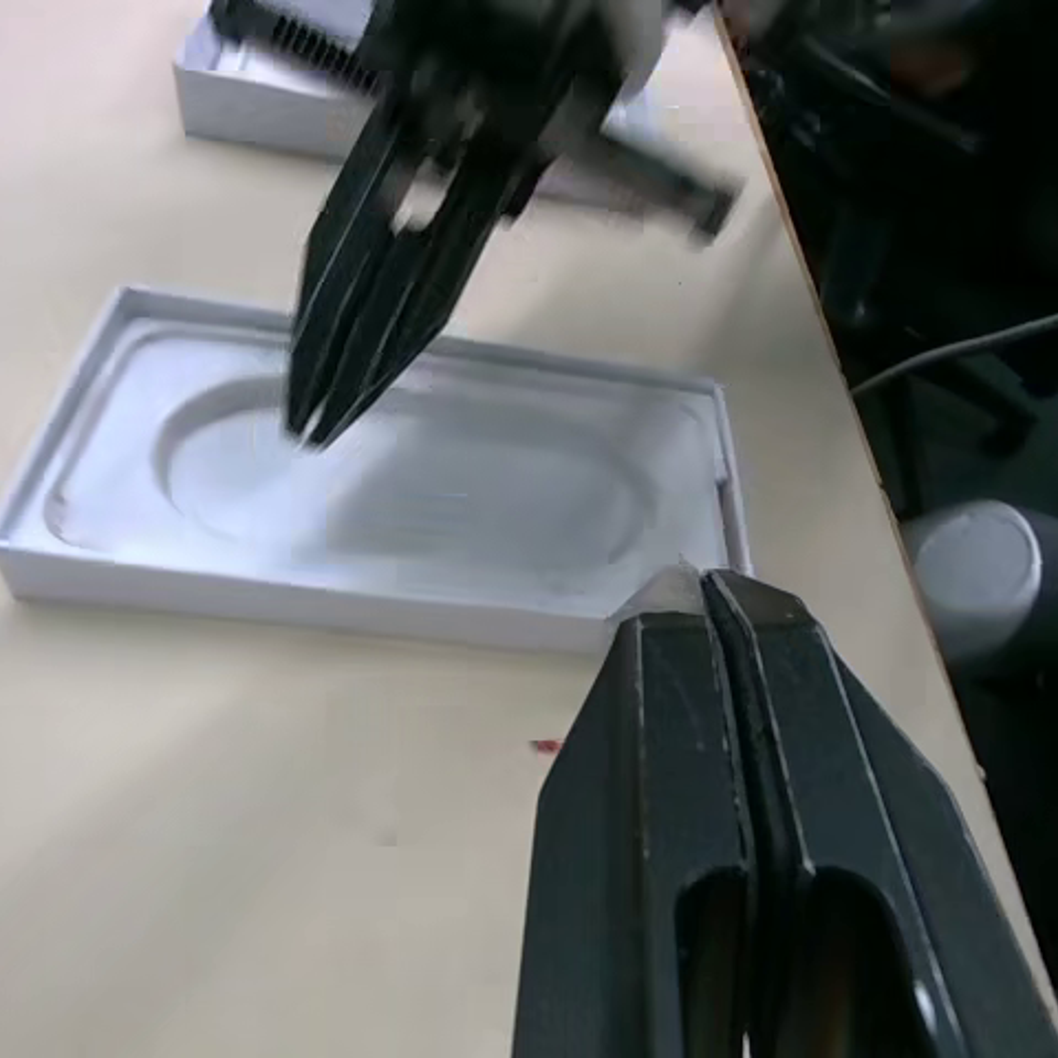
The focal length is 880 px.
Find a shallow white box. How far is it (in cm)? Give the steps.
Pixel: (516, 486)
Endpoints: (36, 439), (740, 510)
Size in pixels = √((740 - 36)² + (510 - 439)²) = 708 px
Real size ≈ 18.2 cm
Distance = focal length × real size / size in pixels = 880 × 18.2 / 708 = 22.6 cm
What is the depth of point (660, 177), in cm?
20.4
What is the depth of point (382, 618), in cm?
20.4
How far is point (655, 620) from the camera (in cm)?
7.7
